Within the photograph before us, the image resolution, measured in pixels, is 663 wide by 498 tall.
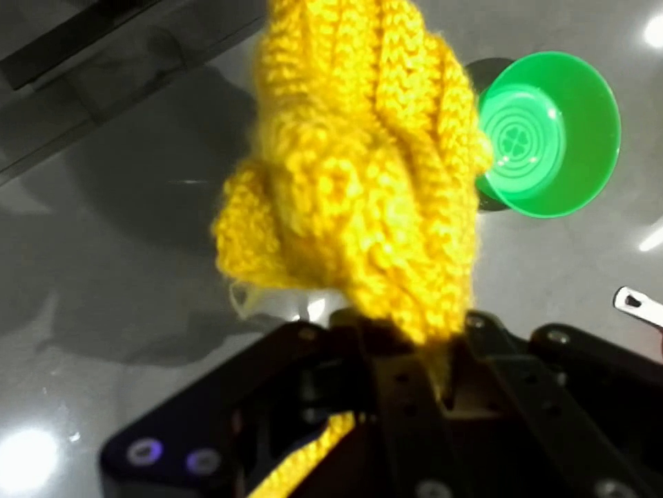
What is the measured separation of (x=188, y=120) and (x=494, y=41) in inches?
9.85

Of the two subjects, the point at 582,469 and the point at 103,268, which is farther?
the point at 103,268

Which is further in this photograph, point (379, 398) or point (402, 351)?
point (402, 351)

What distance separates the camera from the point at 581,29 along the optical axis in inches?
16.97

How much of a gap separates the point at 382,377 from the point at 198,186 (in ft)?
0.981

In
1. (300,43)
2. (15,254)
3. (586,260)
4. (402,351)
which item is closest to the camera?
(402,351)

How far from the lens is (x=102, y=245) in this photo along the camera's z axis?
0.354 meters

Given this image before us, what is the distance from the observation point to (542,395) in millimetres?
95

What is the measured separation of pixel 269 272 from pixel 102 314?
263 mm

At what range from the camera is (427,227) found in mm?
128

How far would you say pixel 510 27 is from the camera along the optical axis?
0.415 meters

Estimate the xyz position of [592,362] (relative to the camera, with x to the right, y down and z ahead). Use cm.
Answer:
(5.7, 2.5, 11.4)

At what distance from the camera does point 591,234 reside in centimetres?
45.1

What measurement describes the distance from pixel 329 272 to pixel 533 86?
34.9 cm

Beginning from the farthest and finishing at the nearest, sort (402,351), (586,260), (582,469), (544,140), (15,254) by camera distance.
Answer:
1. (586,260)
2. (544,140)
3. (15,254)
4. (402,351)
5. (582,469)

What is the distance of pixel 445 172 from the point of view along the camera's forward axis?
13.7 cm

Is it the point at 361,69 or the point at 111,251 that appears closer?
the point at 361,69

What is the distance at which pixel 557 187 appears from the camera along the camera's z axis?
419 millimetres

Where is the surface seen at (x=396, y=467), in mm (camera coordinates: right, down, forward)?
(9, 31, 73)

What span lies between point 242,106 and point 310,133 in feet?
0.869

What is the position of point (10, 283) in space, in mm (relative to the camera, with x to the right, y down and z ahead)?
(-222, 24, 341)

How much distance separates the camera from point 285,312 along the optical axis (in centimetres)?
39.1

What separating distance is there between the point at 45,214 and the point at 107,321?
86mm
